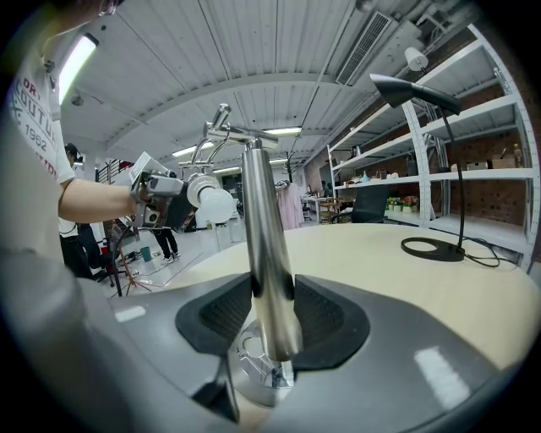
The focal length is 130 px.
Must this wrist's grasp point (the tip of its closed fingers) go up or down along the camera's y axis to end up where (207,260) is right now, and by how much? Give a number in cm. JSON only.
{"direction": "down", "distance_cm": 12.2}

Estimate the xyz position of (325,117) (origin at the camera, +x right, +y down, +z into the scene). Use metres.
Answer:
(1.329, -2.399, 2.631)

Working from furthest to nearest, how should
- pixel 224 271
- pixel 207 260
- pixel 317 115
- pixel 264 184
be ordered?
pixel 317 115
pixel 207 260
pixel 224 271
pixel 264 184

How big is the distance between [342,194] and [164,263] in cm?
443.6

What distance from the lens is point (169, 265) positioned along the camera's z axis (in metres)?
1.96

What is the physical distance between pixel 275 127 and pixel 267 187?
12.105ft

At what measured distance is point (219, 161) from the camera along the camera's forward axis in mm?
4213

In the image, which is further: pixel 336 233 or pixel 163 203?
pixel 336 233

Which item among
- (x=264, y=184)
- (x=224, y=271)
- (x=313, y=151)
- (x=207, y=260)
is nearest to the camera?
(x=264, y=184)

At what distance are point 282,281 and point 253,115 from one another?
10.606 ft

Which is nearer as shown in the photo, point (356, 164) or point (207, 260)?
point (207, 260)

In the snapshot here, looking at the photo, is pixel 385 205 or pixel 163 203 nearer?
pixel 163 203

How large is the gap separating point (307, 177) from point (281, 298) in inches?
198.59

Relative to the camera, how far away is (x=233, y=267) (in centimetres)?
37.2

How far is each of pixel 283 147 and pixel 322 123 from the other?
155.8 cm

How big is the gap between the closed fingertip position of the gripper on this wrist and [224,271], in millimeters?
306

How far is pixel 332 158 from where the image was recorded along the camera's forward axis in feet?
8.60

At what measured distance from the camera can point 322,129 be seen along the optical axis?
319.8 centimetres

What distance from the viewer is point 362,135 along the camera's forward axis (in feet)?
5.39

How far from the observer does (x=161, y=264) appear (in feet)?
6.50

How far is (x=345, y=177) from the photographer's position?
2.71 m

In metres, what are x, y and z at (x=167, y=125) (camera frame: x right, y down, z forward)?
(-2.250, -1.893, 1.955)

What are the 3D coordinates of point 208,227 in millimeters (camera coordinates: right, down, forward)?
(-2512, 577, 4696)

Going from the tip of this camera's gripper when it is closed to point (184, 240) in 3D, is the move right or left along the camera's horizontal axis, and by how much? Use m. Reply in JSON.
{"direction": "left", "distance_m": 2.736}

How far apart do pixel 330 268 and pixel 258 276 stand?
27.8 centimetres

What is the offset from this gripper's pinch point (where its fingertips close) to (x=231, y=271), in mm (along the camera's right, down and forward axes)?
(-113, 120, 239)

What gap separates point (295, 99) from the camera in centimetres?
199.8
